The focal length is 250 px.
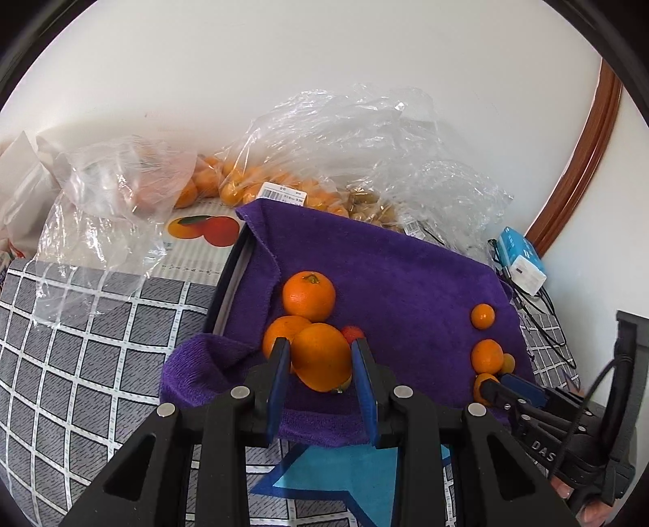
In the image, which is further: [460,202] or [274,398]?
[460,202]

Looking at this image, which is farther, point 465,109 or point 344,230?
point 465,109

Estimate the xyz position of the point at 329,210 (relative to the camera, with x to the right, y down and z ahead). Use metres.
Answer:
(0.011, -0.084, 0.286)

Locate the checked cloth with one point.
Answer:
(81, 365)

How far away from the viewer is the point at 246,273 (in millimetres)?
207

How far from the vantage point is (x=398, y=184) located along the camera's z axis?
318 millimetres

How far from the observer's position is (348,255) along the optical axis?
268mm

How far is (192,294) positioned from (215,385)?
0.088 meters

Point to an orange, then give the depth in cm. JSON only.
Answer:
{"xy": [321, 356], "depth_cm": 11.4}

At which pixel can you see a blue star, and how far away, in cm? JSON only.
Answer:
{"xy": [344, 478], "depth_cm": 13.0}

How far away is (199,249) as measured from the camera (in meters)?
0.231

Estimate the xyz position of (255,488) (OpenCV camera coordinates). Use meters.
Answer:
(-0.041, 0.129, 0.112)

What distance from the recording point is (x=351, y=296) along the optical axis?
0.769 ft

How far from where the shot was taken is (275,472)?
0.401 feet

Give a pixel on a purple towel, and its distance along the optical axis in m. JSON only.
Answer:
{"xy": [405, 279], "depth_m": 0.274}

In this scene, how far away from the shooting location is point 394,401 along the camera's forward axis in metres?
0.070

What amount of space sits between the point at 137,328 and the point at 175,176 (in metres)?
0.163

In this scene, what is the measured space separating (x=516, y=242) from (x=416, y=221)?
0.934 feet

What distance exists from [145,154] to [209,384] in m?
0.259

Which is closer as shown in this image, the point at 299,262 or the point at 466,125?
the point at 299,262

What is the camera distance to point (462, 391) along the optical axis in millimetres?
193

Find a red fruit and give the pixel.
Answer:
(352,333)
